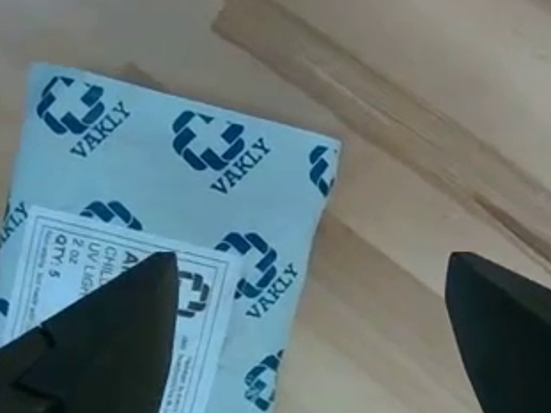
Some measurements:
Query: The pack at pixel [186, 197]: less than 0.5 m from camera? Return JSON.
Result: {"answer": true}
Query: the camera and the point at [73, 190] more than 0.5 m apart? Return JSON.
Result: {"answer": false}
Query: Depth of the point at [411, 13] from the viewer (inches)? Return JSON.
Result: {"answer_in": 8.7}
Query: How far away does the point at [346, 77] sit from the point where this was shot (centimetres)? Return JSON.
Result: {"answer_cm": 22.7}
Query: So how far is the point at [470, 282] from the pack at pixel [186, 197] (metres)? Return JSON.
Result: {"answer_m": 0.120}
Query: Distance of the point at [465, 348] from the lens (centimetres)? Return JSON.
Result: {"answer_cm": 10.0}
